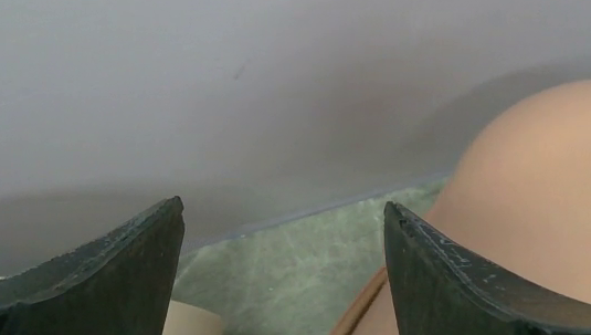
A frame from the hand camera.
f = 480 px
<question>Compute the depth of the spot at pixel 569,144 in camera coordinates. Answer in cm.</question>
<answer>20.4 cm.</answer>
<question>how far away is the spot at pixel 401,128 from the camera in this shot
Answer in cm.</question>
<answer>34.6 cm.</answer>
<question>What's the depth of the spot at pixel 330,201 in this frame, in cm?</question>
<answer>43.4 cm.</answer>
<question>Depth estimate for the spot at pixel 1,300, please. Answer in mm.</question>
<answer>73 mm.</answer>
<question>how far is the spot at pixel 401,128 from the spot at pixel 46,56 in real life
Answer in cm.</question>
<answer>23.2 cm.</answer>
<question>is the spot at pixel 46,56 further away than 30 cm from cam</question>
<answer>No.</answer>
